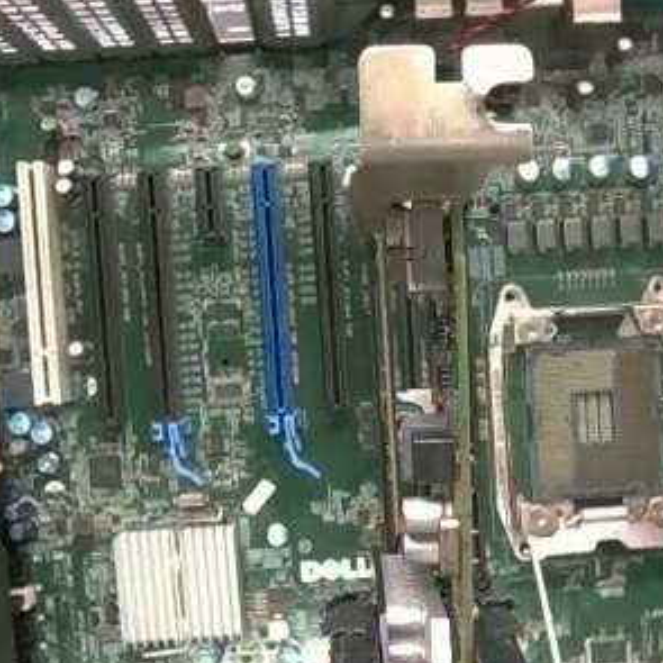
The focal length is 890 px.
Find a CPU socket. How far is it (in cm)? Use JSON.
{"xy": [592, 385], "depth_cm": 32.9}
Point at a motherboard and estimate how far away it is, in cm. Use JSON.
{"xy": [223, 369], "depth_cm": 32.6}
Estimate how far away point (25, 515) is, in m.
0.323
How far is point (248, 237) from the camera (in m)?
0.324
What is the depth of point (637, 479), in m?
0.330
